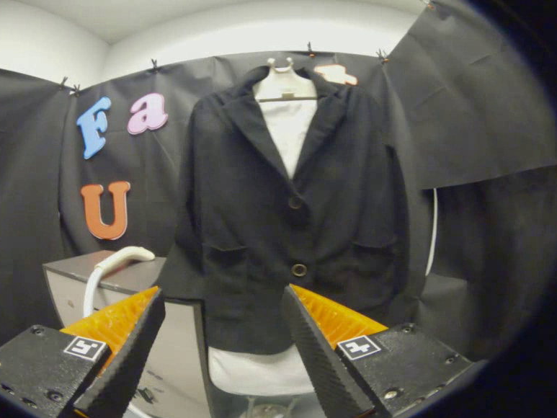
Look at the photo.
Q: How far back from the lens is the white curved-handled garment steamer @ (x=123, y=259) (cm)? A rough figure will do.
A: 55
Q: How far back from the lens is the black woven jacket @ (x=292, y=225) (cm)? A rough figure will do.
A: 40
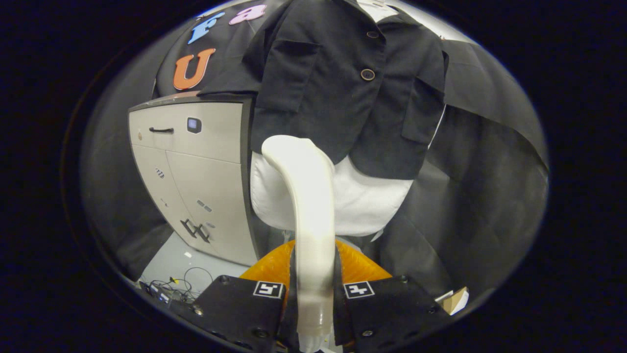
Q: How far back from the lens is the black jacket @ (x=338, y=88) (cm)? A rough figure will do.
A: 22
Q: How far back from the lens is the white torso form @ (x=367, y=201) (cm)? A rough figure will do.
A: 33
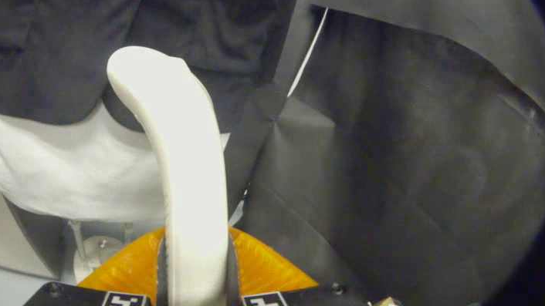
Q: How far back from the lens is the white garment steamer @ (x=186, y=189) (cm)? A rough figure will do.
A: 11
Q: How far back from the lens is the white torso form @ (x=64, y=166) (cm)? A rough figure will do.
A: 24
